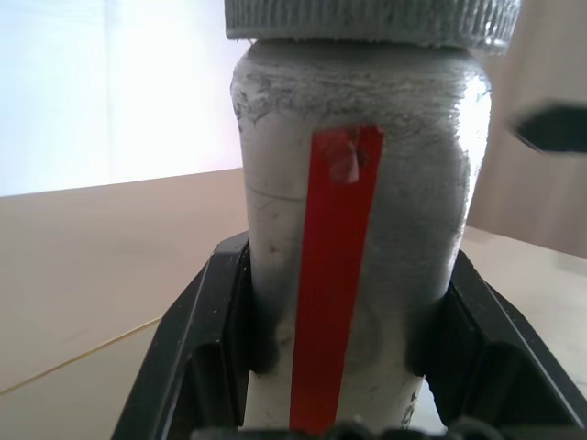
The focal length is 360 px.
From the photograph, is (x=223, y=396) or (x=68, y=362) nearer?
(x=223, y=396)

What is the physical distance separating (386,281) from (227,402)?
35 mm

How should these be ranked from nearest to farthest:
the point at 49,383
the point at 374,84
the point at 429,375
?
the point at 374,84
the point at 429,375
the point at 49,383

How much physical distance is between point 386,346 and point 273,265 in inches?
1.04

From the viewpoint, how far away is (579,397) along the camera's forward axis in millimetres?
56

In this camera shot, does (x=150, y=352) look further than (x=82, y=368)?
No

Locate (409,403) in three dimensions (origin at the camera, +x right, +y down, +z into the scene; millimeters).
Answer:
(26, 41, 80)

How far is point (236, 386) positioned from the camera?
6.4 centimetres

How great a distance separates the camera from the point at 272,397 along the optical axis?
0.076m

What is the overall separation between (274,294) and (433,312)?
0.099 ft

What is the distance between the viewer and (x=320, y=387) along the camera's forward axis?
71 mm

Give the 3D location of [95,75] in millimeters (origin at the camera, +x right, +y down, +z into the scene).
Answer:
(-325, -241, 585)

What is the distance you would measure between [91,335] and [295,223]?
10.24 inches

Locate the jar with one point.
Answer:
[359,211]

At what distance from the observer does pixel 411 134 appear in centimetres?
5.5

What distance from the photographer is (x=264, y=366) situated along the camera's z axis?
75 millimetres

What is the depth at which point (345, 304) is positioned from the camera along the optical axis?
0.205 ft

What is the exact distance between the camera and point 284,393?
0.074 meters
